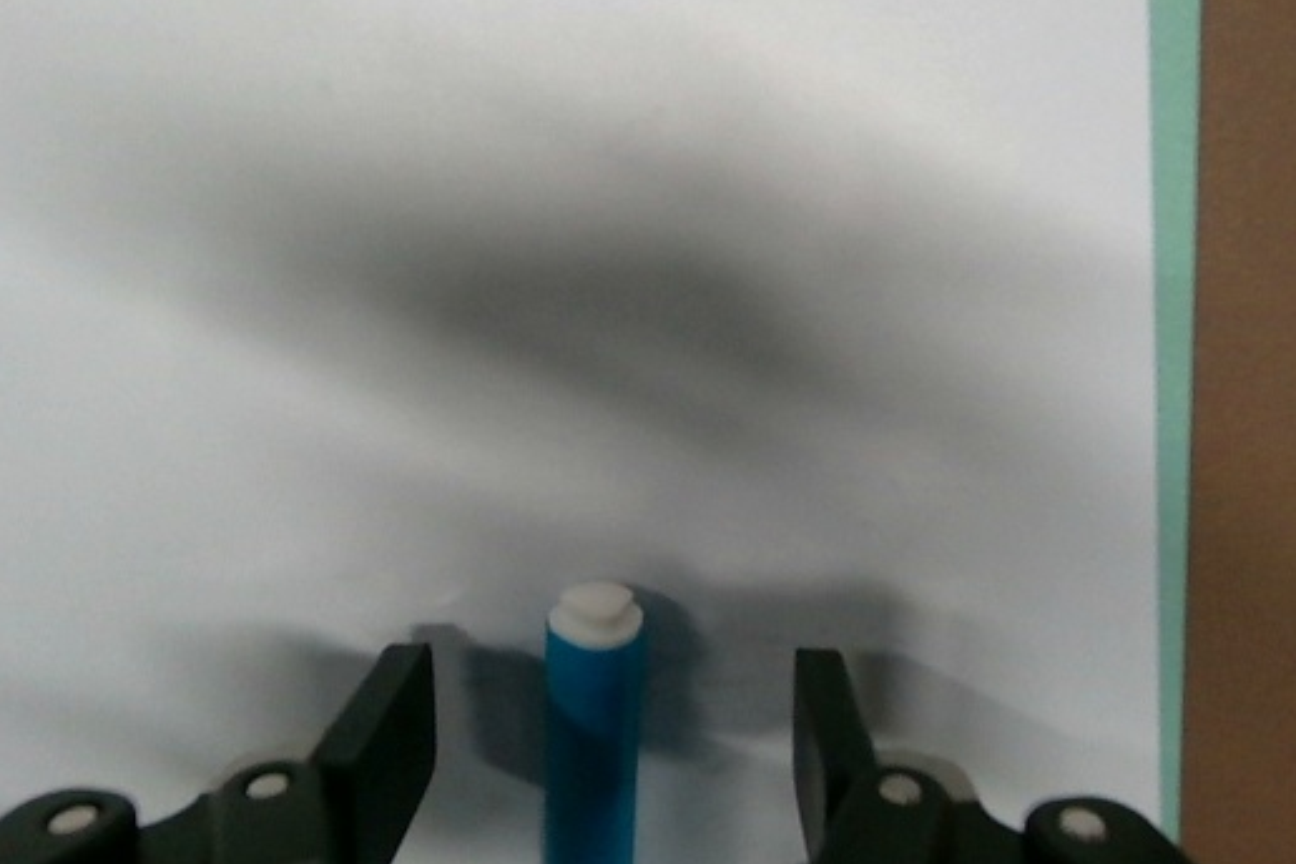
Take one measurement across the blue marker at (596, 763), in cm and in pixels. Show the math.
Actual size ≈ 1.5 cm
Edges: (547, 763), (637, 764)
Apparent size = √((637 - 547)² + (764 - 763)²) = 90 px
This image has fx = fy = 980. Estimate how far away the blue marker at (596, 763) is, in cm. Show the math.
Depth = focal length · actual size / apparent size = 980 · 1.5 / 90 = 16.3 cm
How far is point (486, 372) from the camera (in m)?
0.154
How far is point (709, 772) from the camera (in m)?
0.169
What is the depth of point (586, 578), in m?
0.161
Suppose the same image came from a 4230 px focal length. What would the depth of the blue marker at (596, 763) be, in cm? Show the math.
Depth = focal length · actual size / apparent size = 4230 · 1.5 / 90 = 70.5 cm
